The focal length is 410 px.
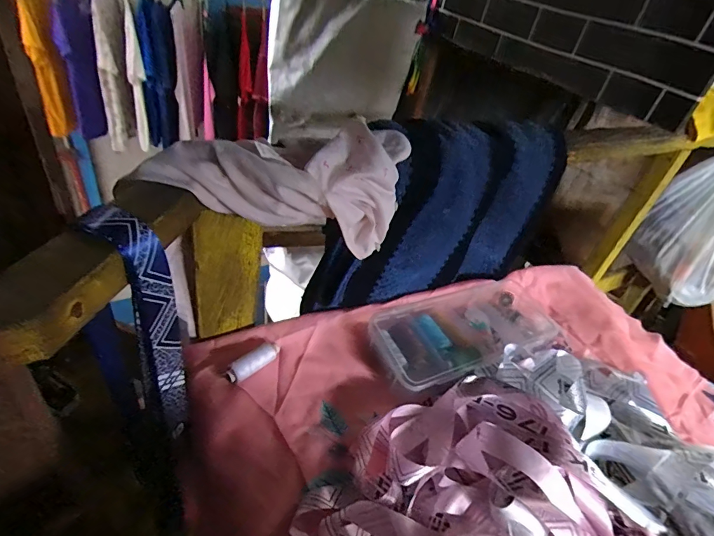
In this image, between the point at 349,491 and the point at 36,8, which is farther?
the point at 36,8

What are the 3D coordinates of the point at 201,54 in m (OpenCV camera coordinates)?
(-0.722, -0.987, 1.905)

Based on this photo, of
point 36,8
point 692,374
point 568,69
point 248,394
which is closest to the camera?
point 248,394

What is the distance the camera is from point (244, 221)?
39.0 cm

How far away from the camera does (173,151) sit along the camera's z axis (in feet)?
1.08

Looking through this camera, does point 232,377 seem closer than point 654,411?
Yes

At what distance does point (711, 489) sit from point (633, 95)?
26.35 inches

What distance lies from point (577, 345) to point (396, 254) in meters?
0.32

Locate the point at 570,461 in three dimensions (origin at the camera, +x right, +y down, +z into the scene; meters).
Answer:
(0.196, 0.178, 0.378)

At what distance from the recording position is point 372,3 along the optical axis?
39.76 inches

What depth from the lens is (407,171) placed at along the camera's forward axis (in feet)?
1.34

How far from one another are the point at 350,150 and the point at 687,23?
2.281 feet

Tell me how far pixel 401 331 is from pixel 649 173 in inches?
26.35

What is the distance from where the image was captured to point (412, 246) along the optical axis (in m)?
0.48

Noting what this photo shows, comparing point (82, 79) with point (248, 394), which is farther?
point (82, 79)

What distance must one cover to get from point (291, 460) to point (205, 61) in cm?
203.4

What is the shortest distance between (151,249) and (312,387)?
0.25 metres

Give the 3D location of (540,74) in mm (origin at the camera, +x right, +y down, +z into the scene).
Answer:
(401, -424, 901)

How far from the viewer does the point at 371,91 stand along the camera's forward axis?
121.3cm

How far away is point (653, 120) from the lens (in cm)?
74.5

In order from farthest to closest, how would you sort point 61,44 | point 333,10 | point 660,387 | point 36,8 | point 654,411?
point 61,44, point 36,8, point 333,10, point 660,387, point 654,411

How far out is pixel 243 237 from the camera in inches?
15.78

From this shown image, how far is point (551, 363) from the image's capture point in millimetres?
453
